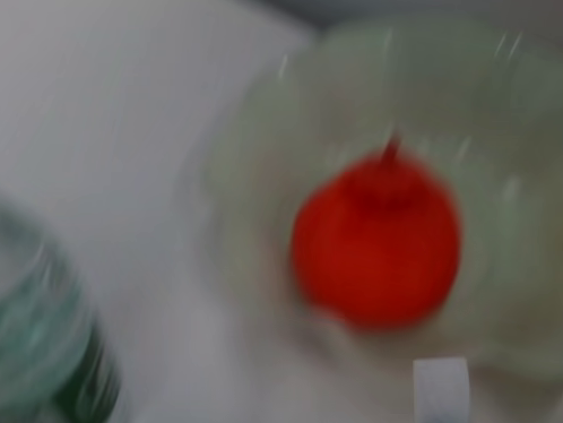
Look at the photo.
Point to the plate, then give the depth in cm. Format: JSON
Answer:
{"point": [544, 124], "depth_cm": 37.5}
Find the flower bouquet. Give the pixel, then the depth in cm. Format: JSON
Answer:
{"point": null, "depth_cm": null}
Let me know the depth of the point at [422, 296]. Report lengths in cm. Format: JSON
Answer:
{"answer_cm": 31.5}
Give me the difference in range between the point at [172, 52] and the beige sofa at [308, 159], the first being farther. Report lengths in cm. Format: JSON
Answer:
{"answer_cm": null}
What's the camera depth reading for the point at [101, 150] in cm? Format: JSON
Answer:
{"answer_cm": 42.3}
